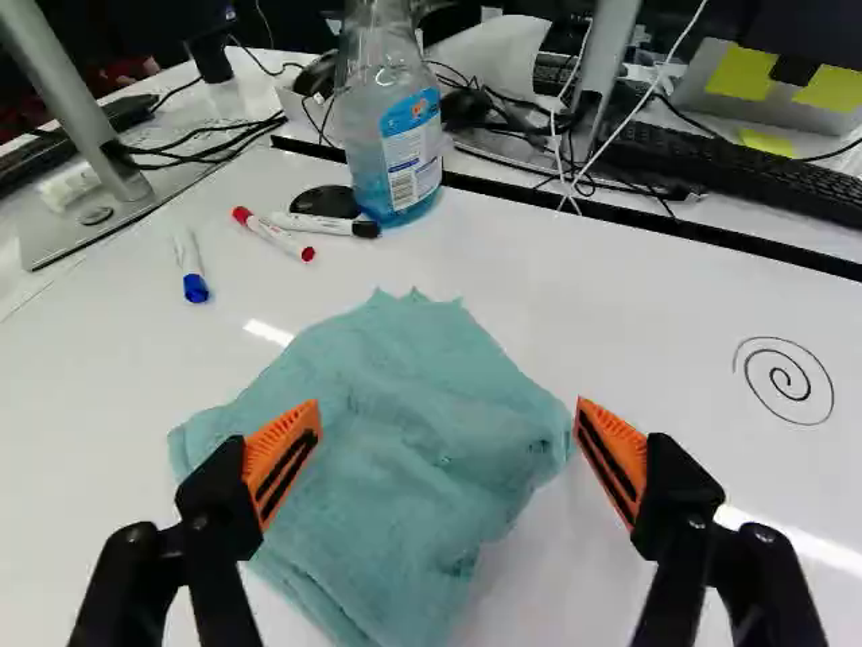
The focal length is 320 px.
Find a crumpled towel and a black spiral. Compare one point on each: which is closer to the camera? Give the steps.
Crumpled towel: pixel (404, 445), depth ≈ 18.8 cm
Black spiral: pixel (783, 382), depth ≈ 25.2 cm
Depths: 18.8 < 25.2
Closer: crumpled towel
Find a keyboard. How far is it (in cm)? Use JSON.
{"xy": [734, 173], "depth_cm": 38.0}
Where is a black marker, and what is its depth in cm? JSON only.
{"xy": [325, 224], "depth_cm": 34.5}
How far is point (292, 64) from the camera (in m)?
0.734
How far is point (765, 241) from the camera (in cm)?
35.4
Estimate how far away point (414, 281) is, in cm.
31.3
